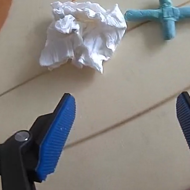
The distance between the lens and the point at (x=152, y=64) is 234 mm.
The camera is separated from the crumpled white tissue paper @ (x=83, y=36) by 212 mm.
The photo places the cream oval table @ (x=160, y=98) at a depth of 228 mm.
